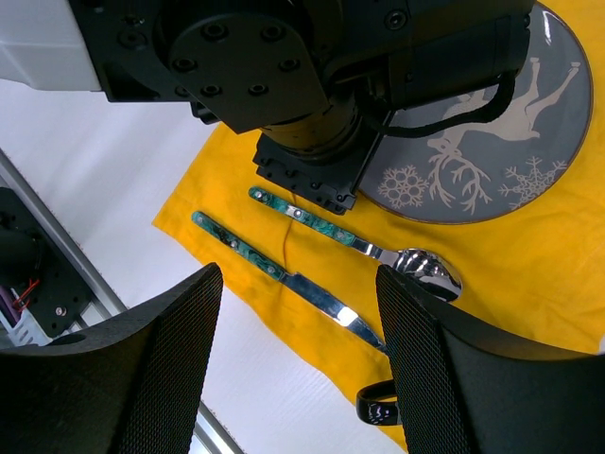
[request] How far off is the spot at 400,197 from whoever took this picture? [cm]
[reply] 32.0 centimetres.
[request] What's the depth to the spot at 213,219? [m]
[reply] 0.376 metres.
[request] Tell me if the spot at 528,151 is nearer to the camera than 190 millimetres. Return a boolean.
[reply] False
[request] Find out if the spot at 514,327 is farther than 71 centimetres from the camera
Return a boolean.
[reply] False
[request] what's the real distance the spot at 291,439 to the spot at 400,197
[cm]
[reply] 23.8 centimetres.
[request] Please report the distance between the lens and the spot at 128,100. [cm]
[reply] 11.3 centimetres.
